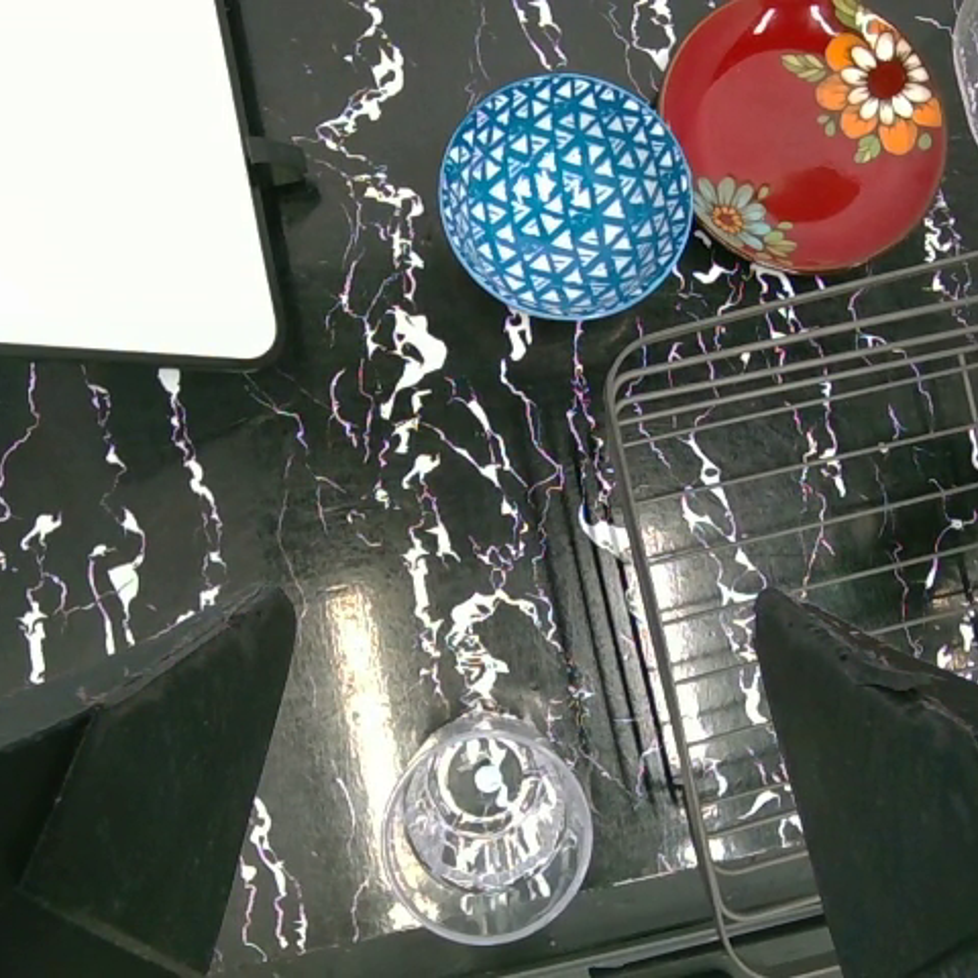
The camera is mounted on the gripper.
Question: A card covers exactly one half of the image, left or right. Which half must it be if the part of the dish rack at pixel (926,449) is hidden?
Answer: right

Question: Would someone who claims the dish rack at pixel (926,449) lies left of the image centre be mistaken?
Answer: yes

Question: Which image half, right or left, should the arm drop a lid in so it is on the other side from the part of the red dish at pixel (799,102)?
Answer: left

Question: Does a leftward nudge carry the white board at pixel (70,194) toward the centre or away from the centre of the image?
Answer: away from the centre

